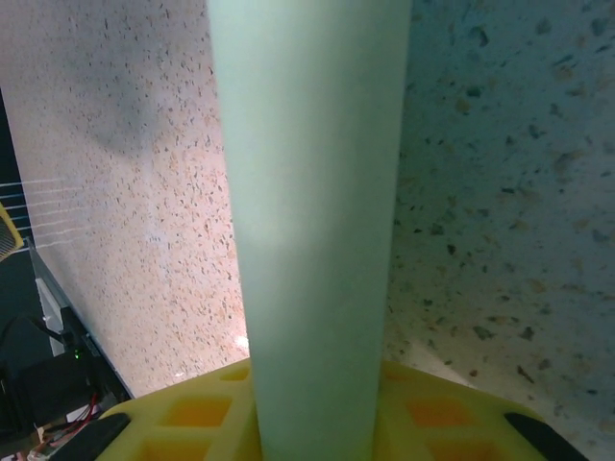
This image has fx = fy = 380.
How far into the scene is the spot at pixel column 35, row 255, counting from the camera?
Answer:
About 602 mm
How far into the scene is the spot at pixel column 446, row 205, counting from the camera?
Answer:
About 88 mm
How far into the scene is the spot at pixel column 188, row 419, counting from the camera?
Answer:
About 69 mm
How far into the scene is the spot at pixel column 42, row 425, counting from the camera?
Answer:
About 365 mm
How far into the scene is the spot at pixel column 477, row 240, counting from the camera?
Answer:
About 85 mm
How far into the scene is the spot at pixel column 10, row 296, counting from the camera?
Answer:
About 619 mm
